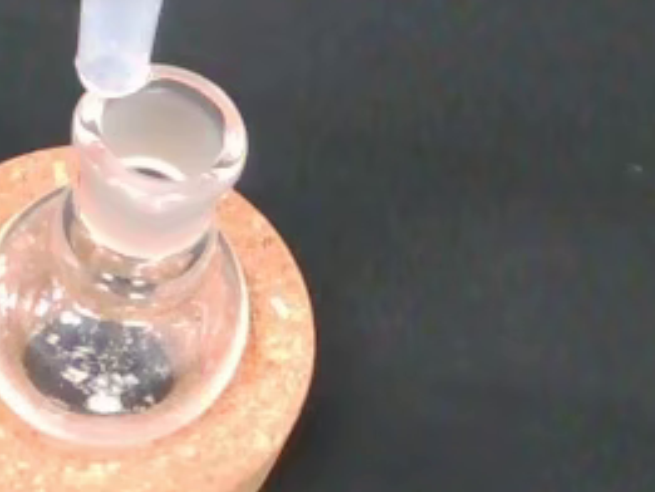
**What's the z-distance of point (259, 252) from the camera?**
About 0.298 m from the camera.

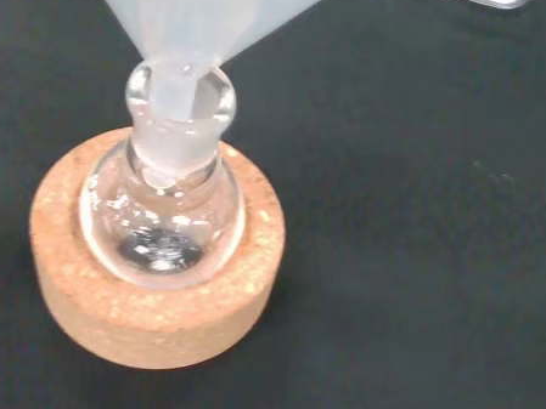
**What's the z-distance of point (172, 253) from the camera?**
About 0.220 m from the camera.

